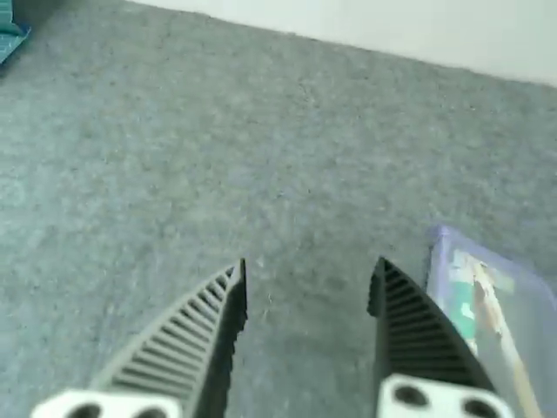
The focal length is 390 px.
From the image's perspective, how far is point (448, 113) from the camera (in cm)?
38.5

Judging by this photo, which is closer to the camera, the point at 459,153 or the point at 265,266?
the point at 265,266

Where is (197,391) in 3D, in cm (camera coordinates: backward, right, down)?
(-7.9, -1.6, 3.7)

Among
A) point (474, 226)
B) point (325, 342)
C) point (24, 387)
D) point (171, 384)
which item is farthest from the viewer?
point (474, 226)

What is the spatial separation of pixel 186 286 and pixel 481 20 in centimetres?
41.6

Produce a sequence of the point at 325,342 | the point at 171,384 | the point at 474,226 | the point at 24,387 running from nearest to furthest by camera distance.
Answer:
the point at 171,384, the point at 24,387, the point at 325,342, the point at 474,226

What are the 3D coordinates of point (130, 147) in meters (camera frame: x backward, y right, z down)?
(-0.313, -0.115, -0.048)

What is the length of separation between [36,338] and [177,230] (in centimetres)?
10.6

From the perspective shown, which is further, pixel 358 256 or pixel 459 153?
pixel 459 153

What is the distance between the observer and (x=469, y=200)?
34.1 cm

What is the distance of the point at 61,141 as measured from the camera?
308mm

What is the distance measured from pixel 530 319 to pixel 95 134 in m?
0.370

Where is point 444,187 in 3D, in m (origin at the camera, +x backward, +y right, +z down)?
(-0.341, 0.146, -0.018)

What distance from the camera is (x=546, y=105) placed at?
41.7cm

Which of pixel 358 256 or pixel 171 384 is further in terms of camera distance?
pixel 358 256

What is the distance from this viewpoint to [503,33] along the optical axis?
0.434 meters

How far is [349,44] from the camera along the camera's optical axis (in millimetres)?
413

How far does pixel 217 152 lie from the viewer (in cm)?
32.2

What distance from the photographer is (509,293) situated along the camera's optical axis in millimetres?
311

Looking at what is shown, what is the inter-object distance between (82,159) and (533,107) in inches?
17.19

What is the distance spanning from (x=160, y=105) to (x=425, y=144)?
0.238m

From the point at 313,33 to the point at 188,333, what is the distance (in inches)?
15.05

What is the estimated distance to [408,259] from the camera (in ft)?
0.990
